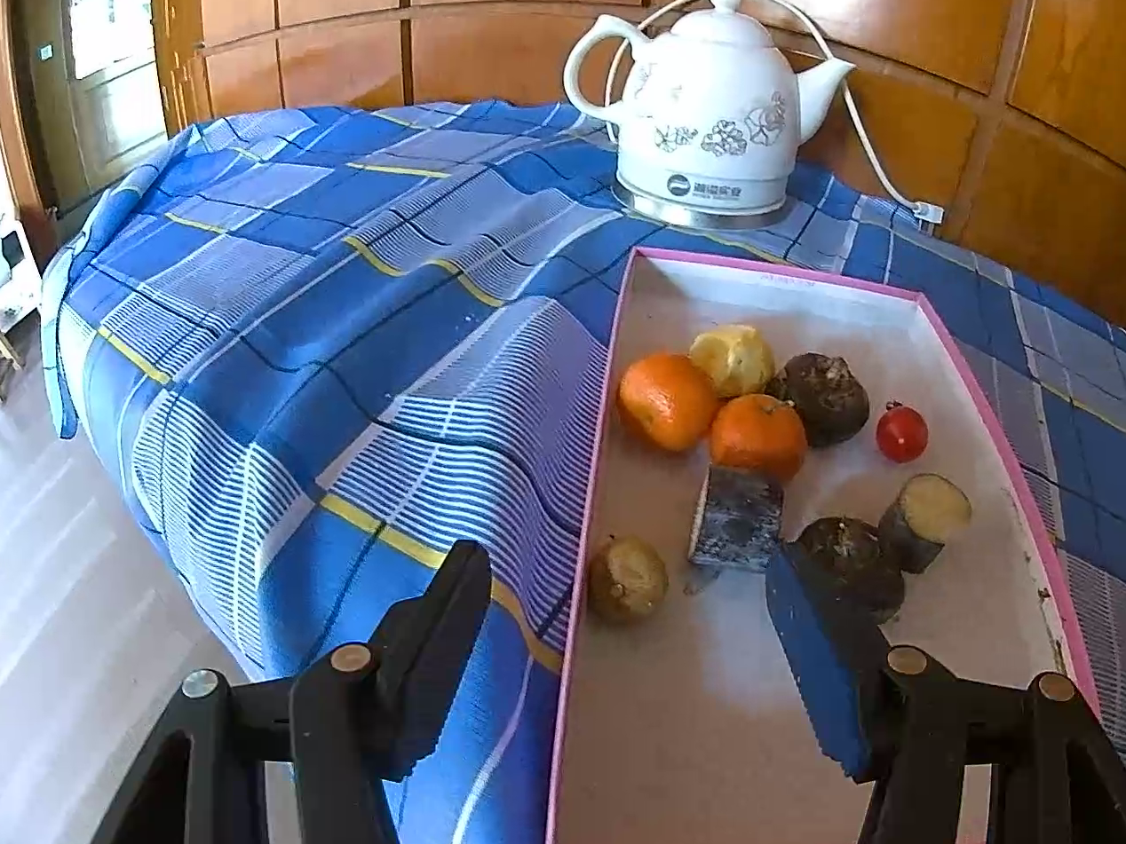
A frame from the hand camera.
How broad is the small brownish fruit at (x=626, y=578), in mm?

26 mm

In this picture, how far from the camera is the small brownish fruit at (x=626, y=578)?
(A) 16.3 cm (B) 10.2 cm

A

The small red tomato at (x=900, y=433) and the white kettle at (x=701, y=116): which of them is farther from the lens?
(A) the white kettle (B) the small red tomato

A

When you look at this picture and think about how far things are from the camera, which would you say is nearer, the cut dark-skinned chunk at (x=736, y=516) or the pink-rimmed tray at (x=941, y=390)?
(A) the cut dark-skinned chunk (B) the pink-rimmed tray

A

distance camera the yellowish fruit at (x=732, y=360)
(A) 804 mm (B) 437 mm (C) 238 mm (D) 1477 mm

C

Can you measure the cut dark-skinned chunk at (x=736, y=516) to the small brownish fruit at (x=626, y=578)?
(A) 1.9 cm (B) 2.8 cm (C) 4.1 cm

C

